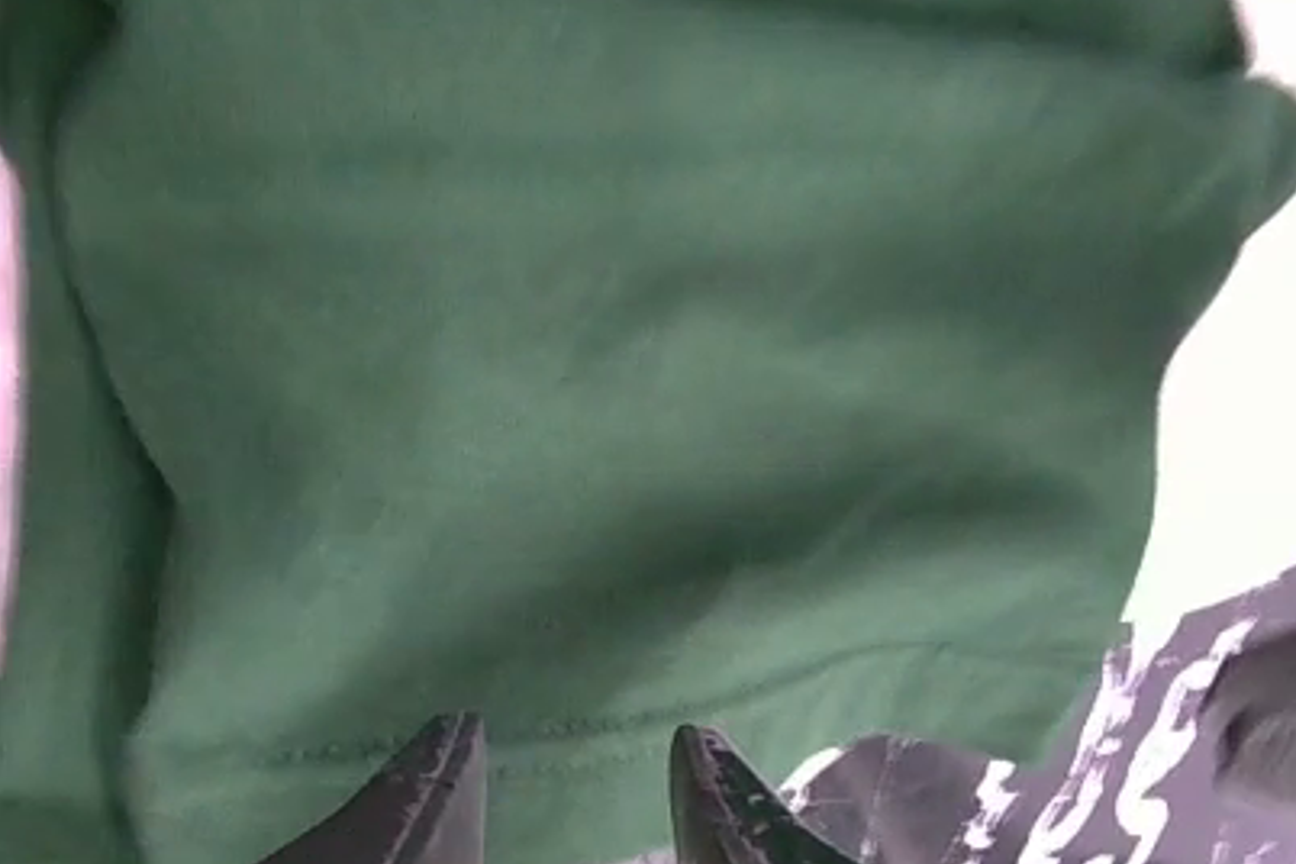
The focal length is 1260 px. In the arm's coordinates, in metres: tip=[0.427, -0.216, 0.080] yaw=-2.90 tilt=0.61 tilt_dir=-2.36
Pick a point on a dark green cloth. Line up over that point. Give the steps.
Dark green cloth: pixel (627, 246)
Where the gripper would land: (418, 571)
Offset right in the picture: about 0.033 m
Offset up in the picture: about 0.043 m
Picture right, in the arm's axes = (cos(yaw), sin(yaw)) = (cos(-2.90), sin(-2.90)) = (-0.971, -0.239)
Picture up, in the arm's axes = (-sin(yaw), cos(yaw)) = (0.239, -0.971)
Move = offset right * picture right + offset up * picture up = 0.033 * (-0.971, -0.239) + 0.043 * (0.239, -0.971) = (-0.022, -0.050) m
Goal = tip + move = (0.427, -0.216) + (-0.022, -0.050) = (0.405, -0.266) m
Length of the move = sqrt((-0.022)^2 + (-0.050)^2) = 0.055 m
Lined up to begin with (within 0.02 m)? 0.055 >= 0.02, so no
